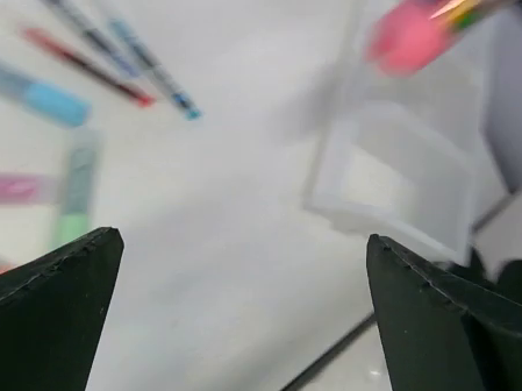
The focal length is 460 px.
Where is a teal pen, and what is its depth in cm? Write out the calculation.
Position in the image: (71, 226)
Edge pixels: (62, 187), (92, 192)
Apparent size = √((92 - 62)² + (192 - 187)²) = 30 px
True size ≈ 2.3 cm
Depth = focal length × true size / apparent size = 460 × 2.3 / 30 = 35.3 cm
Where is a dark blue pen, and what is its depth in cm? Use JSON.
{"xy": [62, 6], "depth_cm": 38.7}
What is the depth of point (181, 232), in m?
0.41
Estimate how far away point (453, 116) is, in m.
0.61
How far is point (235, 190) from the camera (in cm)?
44.2
